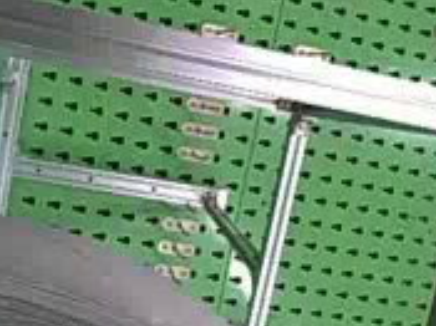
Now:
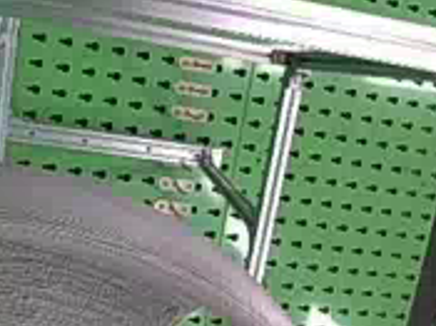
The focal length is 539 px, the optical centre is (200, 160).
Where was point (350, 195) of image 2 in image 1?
[355, 240]
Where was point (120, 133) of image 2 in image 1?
[126, 172]
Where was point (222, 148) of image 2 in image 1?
[228, 189]
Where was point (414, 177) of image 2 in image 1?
[421, 225]
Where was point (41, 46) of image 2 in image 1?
[50, 84]
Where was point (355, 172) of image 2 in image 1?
[360, 218]
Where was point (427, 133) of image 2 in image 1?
[434, 179]
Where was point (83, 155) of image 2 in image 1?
[88, 193]
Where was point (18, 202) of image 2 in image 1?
[9, 268]
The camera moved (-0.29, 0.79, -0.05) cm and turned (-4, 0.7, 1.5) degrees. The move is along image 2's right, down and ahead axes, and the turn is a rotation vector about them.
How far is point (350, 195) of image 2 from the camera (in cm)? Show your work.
Same point in image 1: (355, 240)
Lens distortion: small
Without the rotation = (355, 240) rotated by (4, -0.7, -1.5) degrees = (348, 198)
Shift in y = 198 − 195 = 3 px, too small to triangulate
Depth by eye ≈ 119.9 cm
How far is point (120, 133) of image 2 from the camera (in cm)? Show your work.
Same point in image 1: (126, 172)
Lens distortion: small
Without the rotation = (126, 172) rotated by (4, -0.7, -1.5) degrees = (119, 136)
Shift in y = 136 − 133 = 3 px, too small to triangulate
Depth by eye ≈ 108.2 cm
